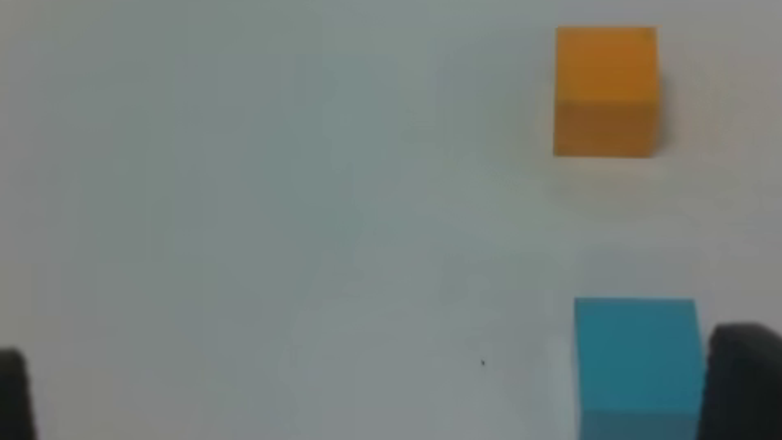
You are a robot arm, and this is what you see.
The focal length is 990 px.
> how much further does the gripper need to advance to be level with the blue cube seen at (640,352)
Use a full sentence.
Looking down the gripper's axis, the fingertips are behind the blue cube seen at (640,352) by 16.5 centimeters.
